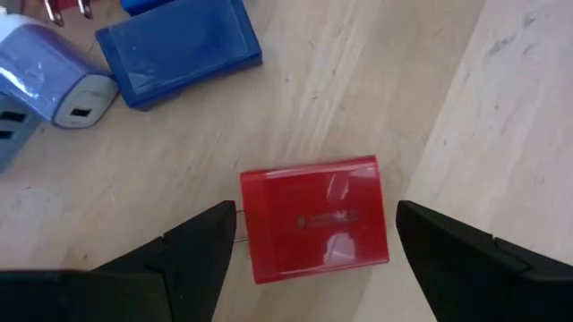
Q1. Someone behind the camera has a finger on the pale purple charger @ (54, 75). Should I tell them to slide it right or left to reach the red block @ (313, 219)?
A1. right

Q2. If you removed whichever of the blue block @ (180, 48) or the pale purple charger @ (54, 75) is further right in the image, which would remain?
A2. the pale purple charger

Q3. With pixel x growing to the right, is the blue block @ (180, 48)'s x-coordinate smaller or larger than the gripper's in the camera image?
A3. smaller

